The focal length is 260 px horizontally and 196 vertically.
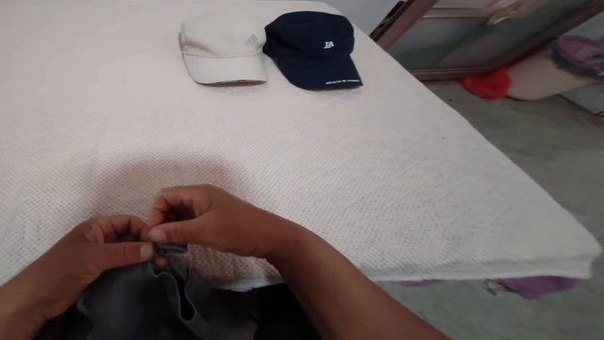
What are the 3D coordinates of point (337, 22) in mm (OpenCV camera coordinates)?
(81, -380, 532)

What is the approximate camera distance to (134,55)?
39.5 centimetres

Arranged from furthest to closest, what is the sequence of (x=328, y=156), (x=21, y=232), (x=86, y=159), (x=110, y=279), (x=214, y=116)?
(x=328, y=156) → (x=214, y=116) → (x=86, y=159) → (x=21, y=232) → (x=110, y=279)

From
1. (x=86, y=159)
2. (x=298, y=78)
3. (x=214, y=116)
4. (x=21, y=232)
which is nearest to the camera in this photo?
(x=21, y=232)

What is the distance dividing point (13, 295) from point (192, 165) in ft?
0.788

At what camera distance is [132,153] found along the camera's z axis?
318 mm

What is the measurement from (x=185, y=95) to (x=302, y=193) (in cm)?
26.9

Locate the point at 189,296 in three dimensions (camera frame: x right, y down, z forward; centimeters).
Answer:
(-10.1, 15.4, 26.0)

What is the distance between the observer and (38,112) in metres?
0.275

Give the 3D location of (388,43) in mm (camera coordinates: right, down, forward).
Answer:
(323, -637, 1127)

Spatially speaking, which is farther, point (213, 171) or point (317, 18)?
point (317, 18)

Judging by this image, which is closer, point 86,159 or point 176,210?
point 176,210

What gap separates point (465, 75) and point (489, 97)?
0.155 metres

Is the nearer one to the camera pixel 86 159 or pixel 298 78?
pixel 86 159

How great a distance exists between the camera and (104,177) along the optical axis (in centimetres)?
28.7

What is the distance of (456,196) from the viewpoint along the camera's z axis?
0.499 m

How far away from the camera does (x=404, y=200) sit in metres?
0.461

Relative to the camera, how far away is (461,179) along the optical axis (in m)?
0.521

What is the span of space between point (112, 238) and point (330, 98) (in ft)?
1.484

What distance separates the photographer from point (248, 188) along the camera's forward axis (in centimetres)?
36.9

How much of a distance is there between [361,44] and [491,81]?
105.2 cm

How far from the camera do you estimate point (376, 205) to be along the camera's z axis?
0.436m

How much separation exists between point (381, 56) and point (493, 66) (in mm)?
1029
